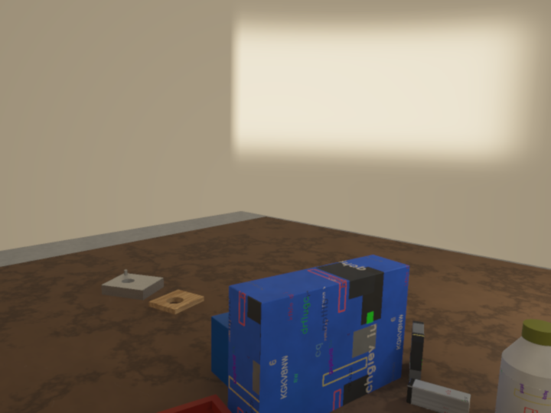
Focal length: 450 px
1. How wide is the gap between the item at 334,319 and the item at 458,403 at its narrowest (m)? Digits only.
0.029
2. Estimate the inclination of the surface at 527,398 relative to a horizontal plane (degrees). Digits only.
90
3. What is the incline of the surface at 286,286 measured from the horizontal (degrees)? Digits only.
0
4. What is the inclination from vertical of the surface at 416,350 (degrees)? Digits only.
0
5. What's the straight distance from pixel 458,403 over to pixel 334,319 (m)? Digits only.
0.160
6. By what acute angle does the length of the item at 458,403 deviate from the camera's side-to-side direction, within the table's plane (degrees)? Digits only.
29
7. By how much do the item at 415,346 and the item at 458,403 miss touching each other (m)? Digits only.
0.032
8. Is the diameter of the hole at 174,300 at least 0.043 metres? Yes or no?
no
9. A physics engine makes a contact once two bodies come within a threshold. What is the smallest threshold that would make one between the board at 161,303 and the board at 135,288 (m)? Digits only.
0.028
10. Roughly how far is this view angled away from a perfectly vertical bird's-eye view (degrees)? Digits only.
81
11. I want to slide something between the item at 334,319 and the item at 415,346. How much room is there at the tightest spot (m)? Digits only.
0.009
